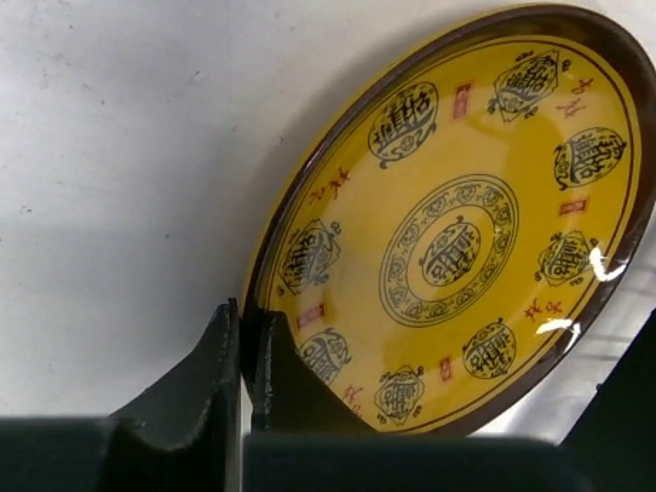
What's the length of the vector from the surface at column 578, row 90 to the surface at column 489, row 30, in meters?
0.041
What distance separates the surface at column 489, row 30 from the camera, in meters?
0.141
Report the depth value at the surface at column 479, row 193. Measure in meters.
0.171
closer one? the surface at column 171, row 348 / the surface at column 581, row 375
surface at column 171, row 348
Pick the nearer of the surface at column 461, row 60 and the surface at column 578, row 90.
surface at column 461, row 60
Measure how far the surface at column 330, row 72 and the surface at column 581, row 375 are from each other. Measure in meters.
0.206
